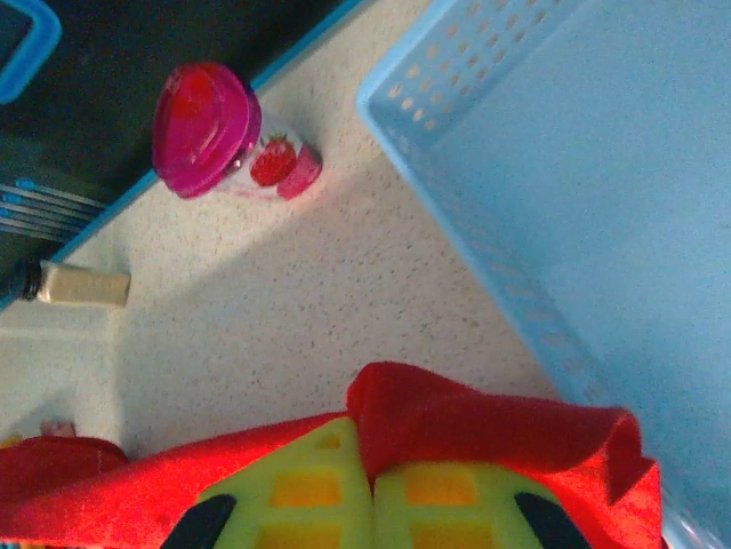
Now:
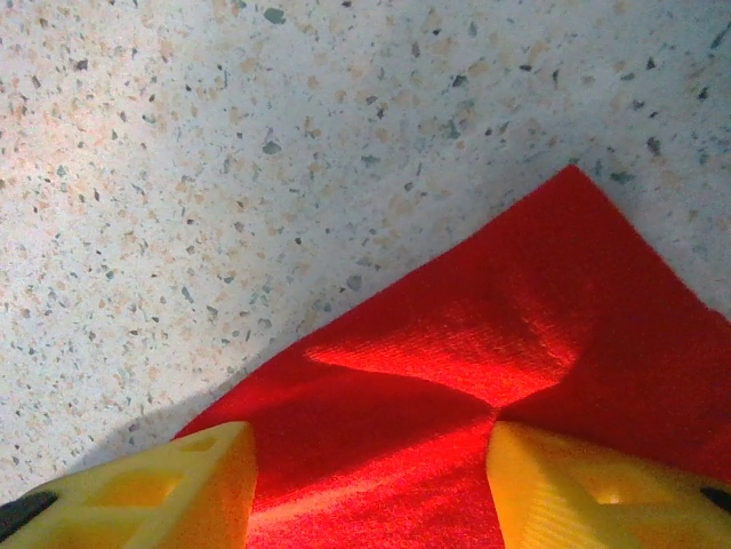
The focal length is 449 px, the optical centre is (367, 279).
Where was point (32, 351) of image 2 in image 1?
[359, 280]
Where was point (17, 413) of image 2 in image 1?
[340, 309]
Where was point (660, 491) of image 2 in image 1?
on the gripper
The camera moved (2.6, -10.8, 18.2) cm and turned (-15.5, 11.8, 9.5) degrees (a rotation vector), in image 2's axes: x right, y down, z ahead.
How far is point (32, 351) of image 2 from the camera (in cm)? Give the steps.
In image 1: (359, 280)
Lens distortion: small
Corrected for the turn = (359, 280) rotated by (15.5, -11.8, -9.5) degrees = (252, 164)
Disparity in x = 252 − 32 = 220 px
Pixels from centre = 252 − 367 = -115 px
Depth = (focal length × move right − pixels from centre × move ahead) / disparity = (449 × 2.6 − (-115) × 18.2) / 220 = (1167.4 − (-2093)) / 220 = 3260.4 / 220 = 14.8 cm
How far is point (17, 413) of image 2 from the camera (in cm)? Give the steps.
In image 1: (340, 309)
Lens distortion: small
Corrected for the turn = (340, 309) rotated by (15.5, -11.8, -9.5) degrees = (238, 198)
Disparity in x = 238 − 17 = 221 px
Pixels from centre = 238 − 367 = -129 px
Depth = (focal length × move right − pixels from centre × move ahead) / disparity = (449 × 2.6 − (-129) × 18.2) / 221 = (1167.4 − (-2347.8)) / 221 = 3515.2 / 221 = 15.9 cm
